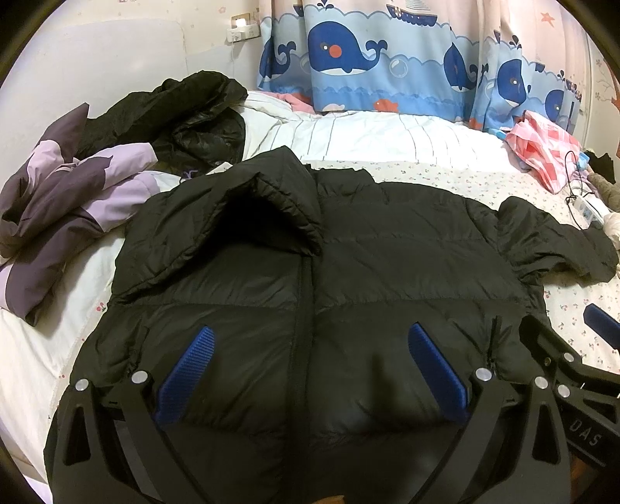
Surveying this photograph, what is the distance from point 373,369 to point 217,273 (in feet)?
0.53

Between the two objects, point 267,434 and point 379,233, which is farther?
point 379,233

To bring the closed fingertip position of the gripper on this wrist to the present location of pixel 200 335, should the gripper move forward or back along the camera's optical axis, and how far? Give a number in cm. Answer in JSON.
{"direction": "back", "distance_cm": 3.3}

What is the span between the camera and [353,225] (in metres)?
0.30

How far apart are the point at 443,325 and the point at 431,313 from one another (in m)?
0.01

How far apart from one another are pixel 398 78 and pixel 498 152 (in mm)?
455

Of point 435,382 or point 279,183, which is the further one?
point 279,183

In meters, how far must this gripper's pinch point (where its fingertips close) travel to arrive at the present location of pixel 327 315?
0.06

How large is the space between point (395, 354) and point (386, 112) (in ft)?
2.88

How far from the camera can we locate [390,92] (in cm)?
70.0

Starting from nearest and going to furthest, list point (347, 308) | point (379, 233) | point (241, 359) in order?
point (241, 359), point (347, 308), point (379, 233)

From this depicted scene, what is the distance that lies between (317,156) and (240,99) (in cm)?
31.2

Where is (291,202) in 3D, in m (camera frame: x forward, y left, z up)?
(0.208, 0.017, 0.050)

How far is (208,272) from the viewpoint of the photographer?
0.708 feet

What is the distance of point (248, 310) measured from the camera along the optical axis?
19.0 centimetres

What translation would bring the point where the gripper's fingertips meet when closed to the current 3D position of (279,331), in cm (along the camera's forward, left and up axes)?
(4.6, 2.4, -2.0)

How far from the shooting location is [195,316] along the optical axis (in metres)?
0.18

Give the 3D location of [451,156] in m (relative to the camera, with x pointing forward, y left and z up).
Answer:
(0.537, -0.390, 0.287)

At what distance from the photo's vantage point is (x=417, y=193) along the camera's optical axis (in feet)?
1.16

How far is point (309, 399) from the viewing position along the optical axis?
0.434 feet

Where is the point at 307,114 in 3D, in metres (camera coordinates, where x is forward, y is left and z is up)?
(0.747, 0.011, 0.522)

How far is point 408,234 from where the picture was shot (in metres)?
0.27

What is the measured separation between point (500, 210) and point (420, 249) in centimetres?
20.7

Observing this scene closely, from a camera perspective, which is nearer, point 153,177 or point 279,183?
point 279,183

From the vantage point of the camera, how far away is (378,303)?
7.33 inches

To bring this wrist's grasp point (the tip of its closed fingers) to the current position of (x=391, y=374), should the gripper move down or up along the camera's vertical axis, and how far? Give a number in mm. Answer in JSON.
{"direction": "down", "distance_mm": 39}

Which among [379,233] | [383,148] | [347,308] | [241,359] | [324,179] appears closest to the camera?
[241,359]
